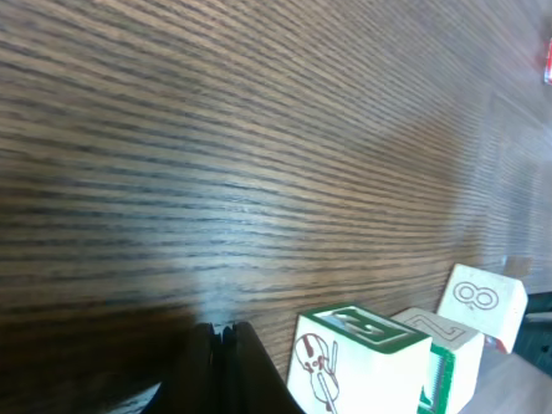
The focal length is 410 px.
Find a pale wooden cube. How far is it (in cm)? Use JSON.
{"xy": [358, 363], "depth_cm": 10.6}
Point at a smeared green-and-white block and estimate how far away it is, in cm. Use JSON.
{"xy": [458, 341], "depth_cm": 14.7}
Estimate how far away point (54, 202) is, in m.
0.070
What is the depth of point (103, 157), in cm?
7.4
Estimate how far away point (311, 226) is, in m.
0.120
